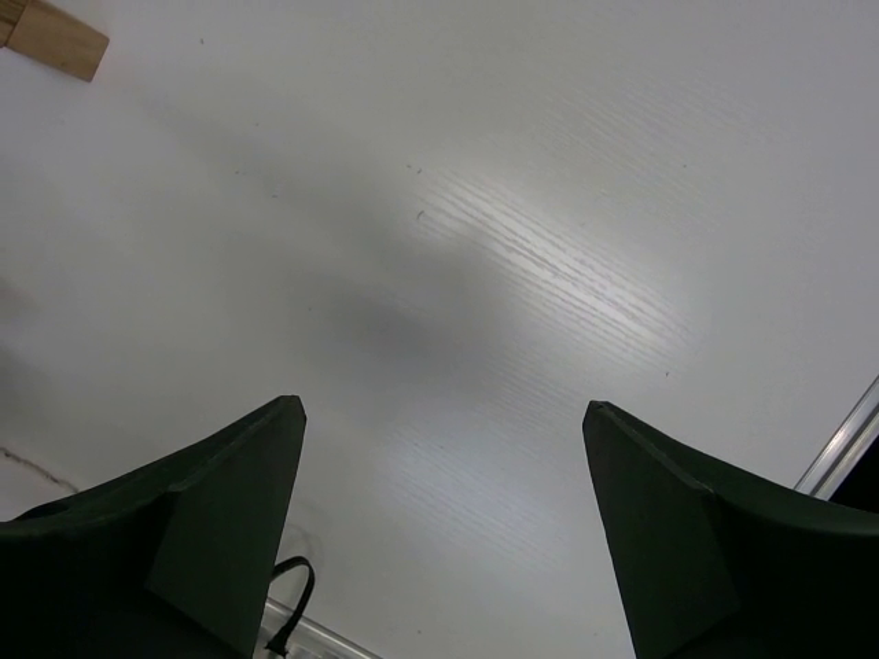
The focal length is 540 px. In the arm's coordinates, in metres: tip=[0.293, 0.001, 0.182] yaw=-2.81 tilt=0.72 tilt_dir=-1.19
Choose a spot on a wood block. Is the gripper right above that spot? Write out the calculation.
Wood block: pixel (47, 35)
Spot straight below the gripper: (455, 327)
Gap right in the image ≈ -0.217 m
Gap up in the image ≈ 0.165 m
Image right, in the arm's axes = (cos(yaw), sin(yaw)) = (cos(-2.81), sin(-2.81)) = (-0.946, -0.326)
Image up, in the arm's axes = (-sin(yaw), cos(yaw)) = (0.326, -0.946)
Move = gap right * image right + gap up * image up = -0.217 * (-0.946, -0.326) + 0.165 * (0.326, -0.946) = (0.259, -0.085) m
New position = tip + move = (0.293, 0.001) + (0.259, -0.085) = (0.552, -0.084) m
Length of the move = sqrt(0.259^2 + (-0.085)^2) = 0.273 m
Lined up (within 0.02 m)? 0.273 >= 0.02, so no
